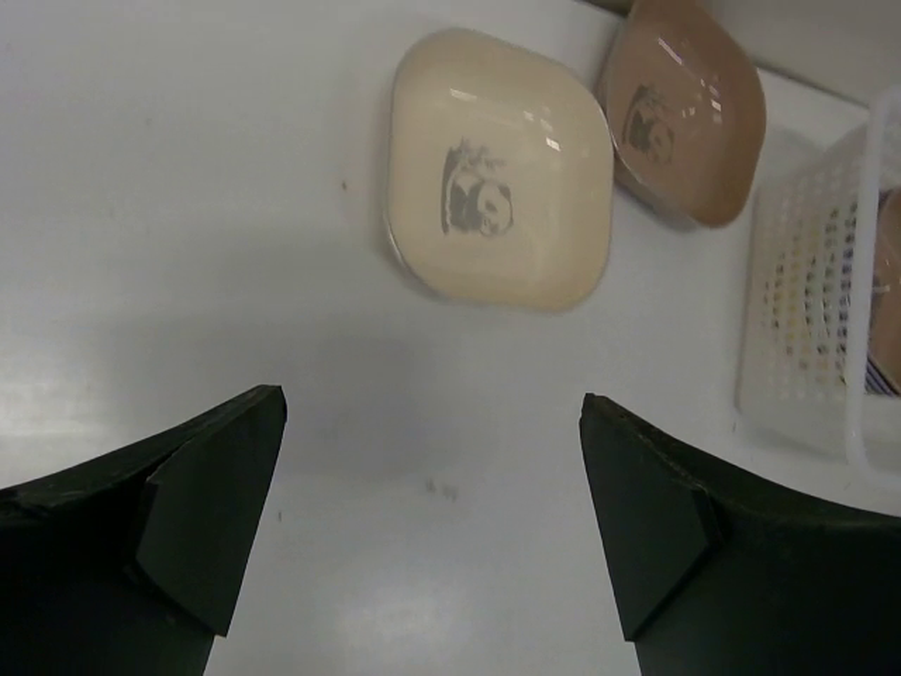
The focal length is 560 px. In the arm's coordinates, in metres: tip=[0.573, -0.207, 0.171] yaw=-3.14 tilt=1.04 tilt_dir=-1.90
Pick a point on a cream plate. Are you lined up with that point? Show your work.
Cream plate: pixel (501, 168)
Where the gripper would land, going straight down: (298, 393)
Offset right in the image ~ 0.116 m
Offset up in the image ~ 0.135 m
Image right, in the arm's axes = (cos(yaw), sin(yaw)) = (cos(-3.14), sin(-3.14)) = (-1.000, -0.002)
Image up, in the arm's axes = (-sin(yaw), cos(yaw)) = (0.002, -1.000)
Move = offset right * image right + offset up * image up = 0.116 * (-1.000, -0.002) + 0.135 * (0.002, -1.000) = (-0.116, -0.135) m
Target = tip + move = (0.573, -0.207) + (-0.116, -0.135) = (0.457, -0.342) m
Length of the move = sqrt((-0.116)**2 + (-0.135)**2) = 0.178 m
Lined up (within 0.02 m)? 0.178 >= 0.02, so no
